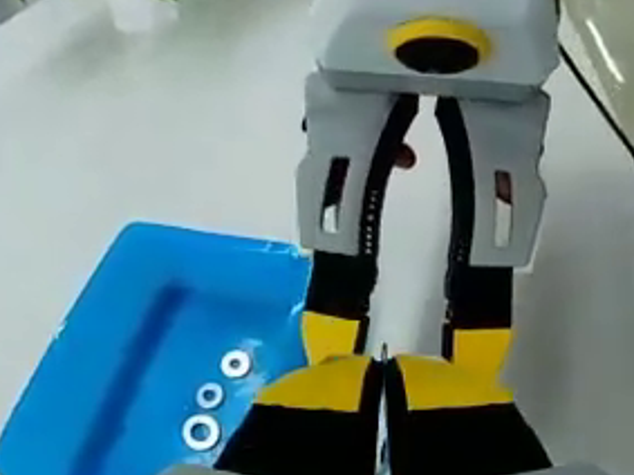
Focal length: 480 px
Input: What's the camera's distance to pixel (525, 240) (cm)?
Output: That's 15.4 cm.
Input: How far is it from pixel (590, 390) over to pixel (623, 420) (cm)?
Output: I get 2.6 cm.
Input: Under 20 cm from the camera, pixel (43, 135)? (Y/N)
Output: N
